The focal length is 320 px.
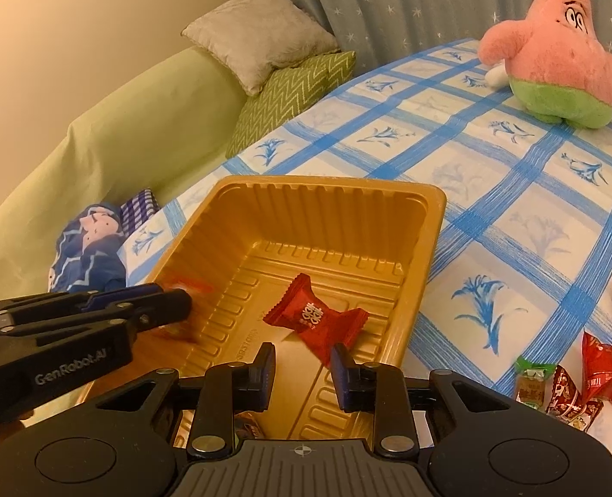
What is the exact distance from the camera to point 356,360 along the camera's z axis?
218 millimetres

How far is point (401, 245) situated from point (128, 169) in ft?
3.65

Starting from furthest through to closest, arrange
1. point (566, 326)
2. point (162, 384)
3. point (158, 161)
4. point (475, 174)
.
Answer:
1. point (158, 161)
2. point (475, 174)
3. point (566, 326)
4. point (162, 384)

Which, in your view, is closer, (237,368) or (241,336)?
(237,368)

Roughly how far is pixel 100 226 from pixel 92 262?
174 mm

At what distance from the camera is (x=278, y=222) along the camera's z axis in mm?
300

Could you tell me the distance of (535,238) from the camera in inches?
9.01

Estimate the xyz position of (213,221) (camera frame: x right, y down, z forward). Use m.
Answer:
(-0.087, -0.026, 0.294)

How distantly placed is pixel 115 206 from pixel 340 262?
106.2 cm

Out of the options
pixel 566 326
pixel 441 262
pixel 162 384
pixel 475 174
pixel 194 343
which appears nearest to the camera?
pixel 162 384

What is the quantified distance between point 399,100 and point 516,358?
0.40m

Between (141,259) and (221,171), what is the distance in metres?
0.17

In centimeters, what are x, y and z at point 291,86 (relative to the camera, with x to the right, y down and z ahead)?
(-4.2, -49.6, 89.3)

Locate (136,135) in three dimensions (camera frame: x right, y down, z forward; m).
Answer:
(-0.609, -0.422, 0.999)

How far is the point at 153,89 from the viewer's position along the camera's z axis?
3.236 ft

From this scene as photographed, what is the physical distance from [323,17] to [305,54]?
0.21m

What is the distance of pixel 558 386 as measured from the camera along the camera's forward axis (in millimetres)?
142

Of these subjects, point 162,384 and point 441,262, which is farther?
point 441,262

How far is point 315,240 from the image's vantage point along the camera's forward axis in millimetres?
292

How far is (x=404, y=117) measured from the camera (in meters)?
0.40

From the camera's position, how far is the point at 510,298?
0.680ft

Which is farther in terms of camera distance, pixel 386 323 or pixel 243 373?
pixel 386 323

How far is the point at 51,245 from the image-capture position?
39.16 inches
